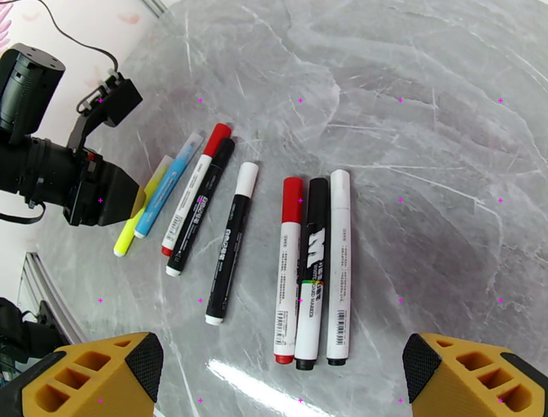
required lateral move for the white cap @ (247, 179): Left
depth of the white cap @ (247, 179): 10 inches
